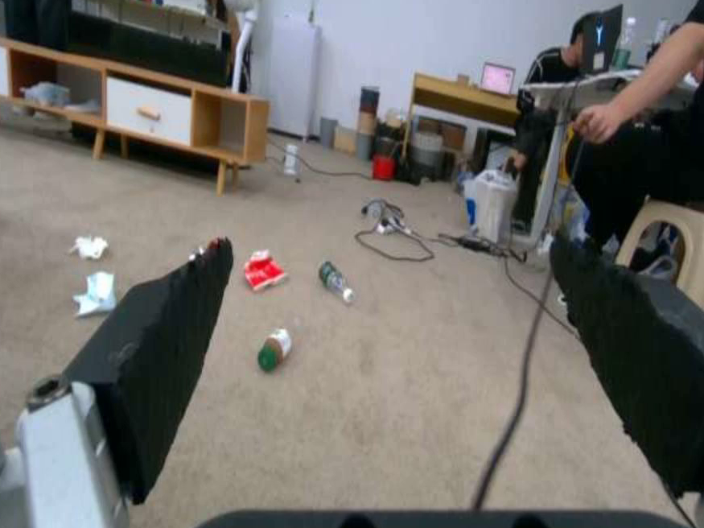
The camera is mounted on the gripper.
Behind point 382,363, at a greater camera distance, sits point 557,150, by 1.4 m.
Measured from the camera, the bottle at pixel 273,350 is 0.9 m away.
The wrapper at pixel 261,270 sits 1.3 m from the camera.
Subtracting the depth of point 18,212 from that of point 366,98 gives 3.0 m.
Behind point 462,488, at a greater camera distance, sits point 693,55, by 0.4 m.
Point 83,22 is at a depth of 2.3 m.
